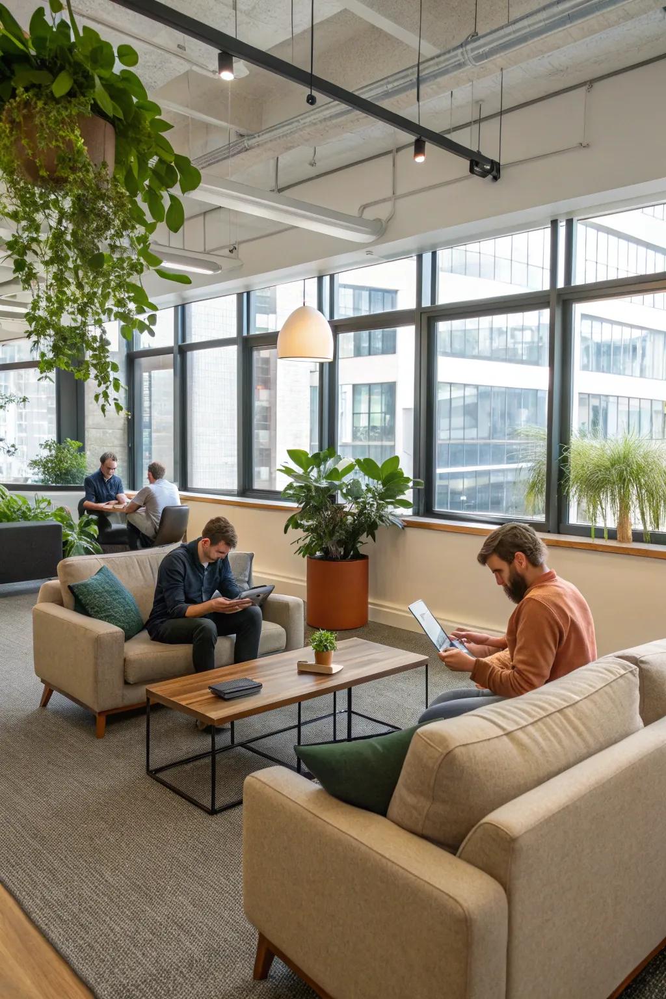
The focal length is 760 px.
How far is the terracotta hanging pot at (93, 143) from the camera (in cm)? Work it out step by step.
Edge pixels: (16, 150), (115, 146)
Real size ≈ 18.3 cm
Size in the image = √((115 − 16)² + (150 − 146)²) = 99 px
Distance = focal length × real size ÷ size in the image = 760 × 18.3 ÷ 99 = 140.5 cm
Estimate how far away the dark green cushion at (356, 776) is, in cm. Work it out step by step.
Edge pixels: (295, 748), (418, 727)
Real size ≈ 29.3 cm
Size in the image = √((418 − 295)² + (748 − 727)²) = 125 px
Distance = focal length × real size ÷ size in the image = 760 × 29.3 ÷ 125 = 178.1 cm
